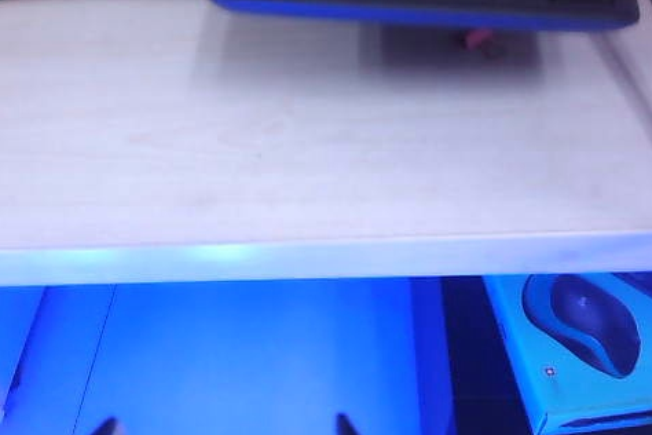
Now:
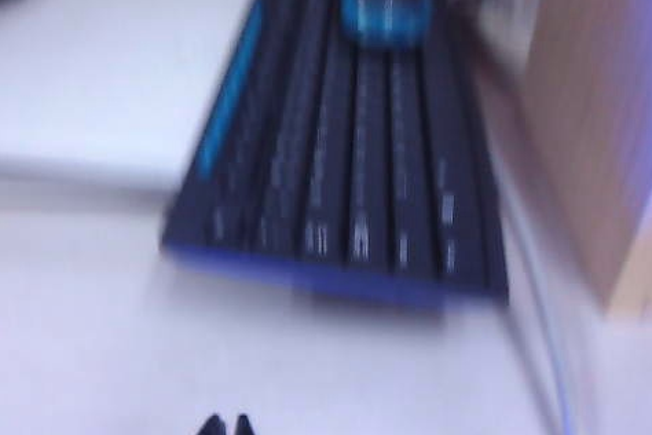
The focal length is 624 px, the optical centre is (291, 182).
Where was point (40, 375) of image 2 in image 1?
[92, 163]
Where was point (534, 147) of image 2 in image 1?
out of view
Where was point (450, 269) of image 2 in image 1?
out of view
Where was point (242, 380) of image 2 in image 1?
[313, 151]
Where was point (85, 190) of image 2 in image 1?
out of view
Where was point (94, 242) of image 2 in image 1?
[126, 27]
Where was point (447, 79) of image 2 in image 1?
out of view
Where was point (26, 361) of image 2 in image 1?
[75, 151]
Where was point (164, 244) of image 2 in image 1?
out of view
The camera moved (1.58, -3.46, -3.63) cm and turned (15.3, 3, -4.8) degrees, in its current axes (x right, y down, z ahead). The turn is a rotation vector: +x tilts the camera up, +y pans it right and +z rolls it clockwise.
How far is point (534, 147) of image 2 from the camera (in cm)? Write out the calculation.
Match in image 1: out of view, so can't triangulate
Depth ≈ 42.1 cm
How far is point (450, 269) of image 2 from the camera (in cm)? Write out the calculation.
Match in image 1: out of view, so can't triangulate
Depth ≈ 24.9 cm
